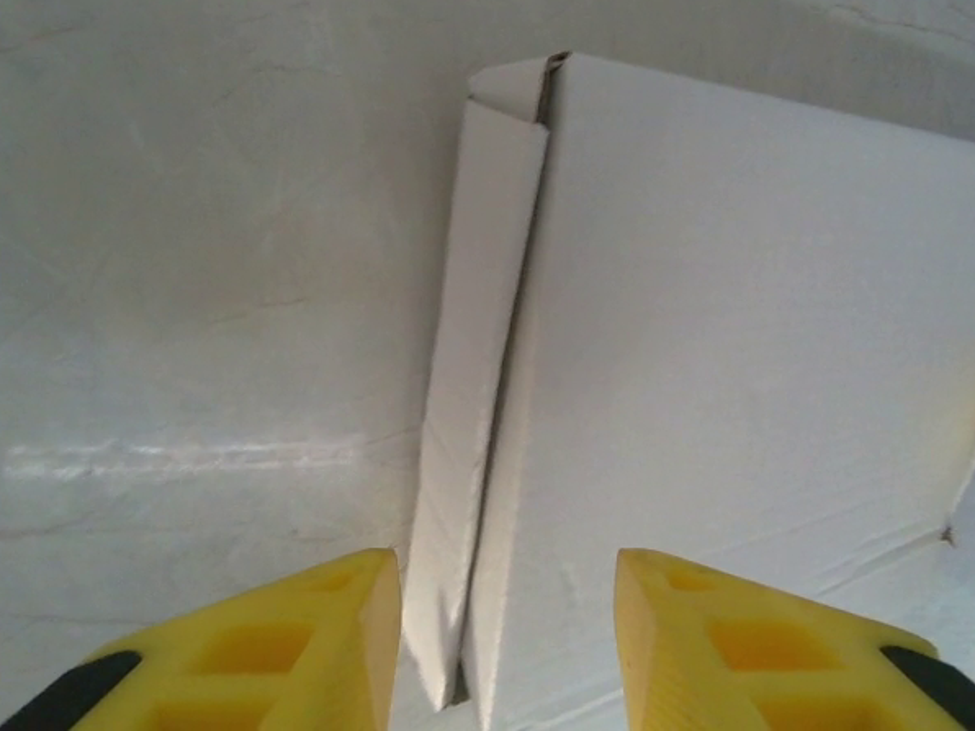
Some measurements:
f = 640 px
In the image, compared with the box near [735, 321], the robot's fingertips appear lower.
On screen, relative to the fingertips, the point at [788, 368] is higher.
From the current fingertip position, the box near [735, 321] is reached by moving 4.7 cm right, 1.8 cm up and 5.3 cm forward.
